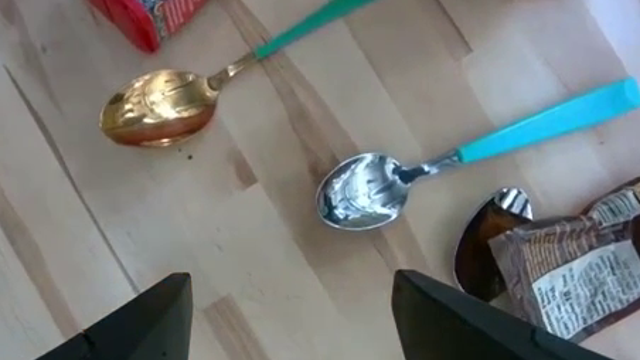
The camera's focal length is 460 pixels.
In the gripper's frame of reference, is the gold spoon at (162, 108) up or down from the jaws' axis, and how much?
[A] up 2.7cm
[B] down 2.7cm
A
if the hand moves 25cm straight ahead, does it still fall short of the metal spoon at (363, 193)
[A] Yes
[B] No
B
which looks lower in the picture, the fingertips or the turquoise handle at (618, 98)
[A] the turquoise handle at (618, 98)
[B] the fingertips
B
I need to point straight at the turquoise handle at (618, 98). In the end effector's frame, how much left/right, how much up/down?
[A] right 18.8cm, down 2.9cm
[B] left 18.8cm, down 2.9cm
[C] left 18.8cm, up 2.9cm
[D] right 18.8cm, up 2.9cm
D
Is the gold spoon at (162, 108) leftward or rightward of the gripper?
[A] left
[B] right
A
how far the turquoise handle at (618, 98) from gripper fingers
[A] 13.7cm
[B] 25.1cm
B
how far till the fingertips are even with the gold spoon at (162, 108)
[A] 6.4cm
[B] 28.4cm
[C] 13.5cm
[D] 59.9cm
C
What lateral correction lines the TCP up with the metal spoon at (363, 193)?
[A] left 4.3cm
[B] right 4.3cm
B
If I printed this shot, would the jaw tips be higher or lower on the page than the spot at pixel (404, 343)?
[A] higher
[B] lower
A
